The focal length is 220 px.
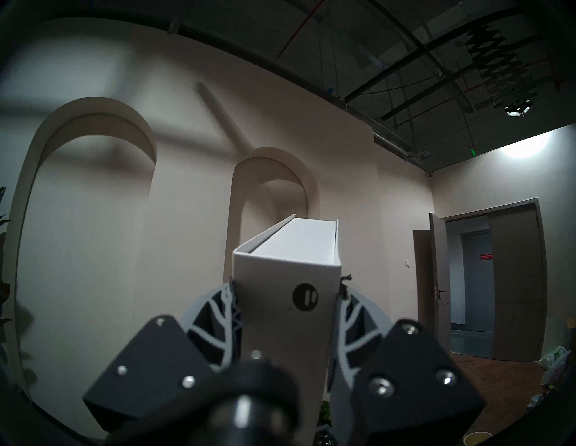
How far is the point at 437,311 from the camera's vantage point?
2.589 m

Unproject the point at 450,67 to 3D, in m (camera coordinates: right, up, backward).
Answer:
(3.530, 3.352, -3.764)

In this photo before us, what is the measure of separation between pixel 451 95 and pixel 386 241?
3.657 meters

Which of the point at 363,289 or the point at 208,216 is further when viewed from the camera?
the point at 363,289

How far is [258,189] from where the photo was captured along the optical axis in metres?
1.830

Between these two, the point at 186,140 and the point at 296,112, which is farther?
the point at 296,112

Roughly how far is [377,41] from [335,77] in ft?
3.104

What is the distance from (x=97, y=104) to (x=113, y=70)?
26.4 centimetres

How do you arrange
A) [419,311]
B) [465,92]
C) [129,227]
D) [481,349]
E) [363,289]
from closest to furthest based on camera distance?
1. [129,227]
2. [363,289]
3. [419,311]
4. [481,349]
5. [465,92]

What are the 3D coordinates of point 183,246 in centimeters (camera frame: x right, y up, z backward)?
(-60.3, -13.6, -127.7)

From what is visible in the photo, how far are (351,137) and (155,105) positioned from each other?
74.47 inches

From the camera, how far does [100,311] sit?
1.116m

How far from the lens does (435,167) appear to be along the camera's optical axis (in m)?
4.516

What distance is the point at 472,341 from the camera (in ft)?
11.456

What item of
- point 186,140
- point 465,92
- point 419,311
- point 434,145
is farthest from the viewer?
point 434,145

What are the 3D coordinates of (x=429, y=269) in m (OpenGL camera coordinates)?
(2.138, -0.675, -3.053)

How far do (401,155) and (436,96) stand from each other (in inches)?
86.58

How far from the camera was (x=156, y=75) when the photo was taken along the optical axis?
1.348 m

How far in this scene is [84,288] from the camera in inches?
43.09

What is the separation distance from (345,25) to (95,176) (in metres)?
3.981

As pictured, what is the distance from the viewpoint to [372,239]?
7.137 feet

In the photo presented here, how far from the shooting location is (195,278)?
1.276 meters

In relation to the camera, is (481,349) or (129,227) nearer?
(129,227)
